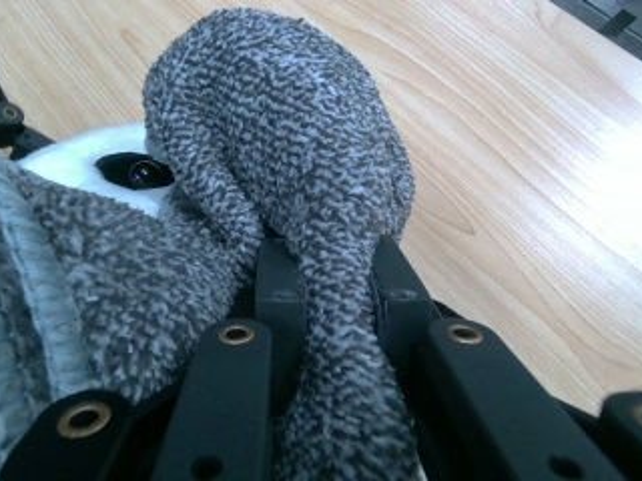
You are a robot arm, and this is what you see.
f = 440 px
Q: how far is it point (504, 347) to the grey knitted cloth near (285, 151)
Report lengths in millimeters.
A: approx 57 mm
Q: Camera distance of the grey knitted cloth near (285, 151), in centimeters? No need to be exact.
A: I'd say 9 cm.
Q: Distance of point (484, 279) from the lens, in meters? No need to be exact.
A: Its depth is about 0.23 m.
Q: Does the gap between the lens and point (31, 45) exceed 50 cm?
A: No.
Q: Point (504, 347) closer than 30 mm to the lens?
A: No.
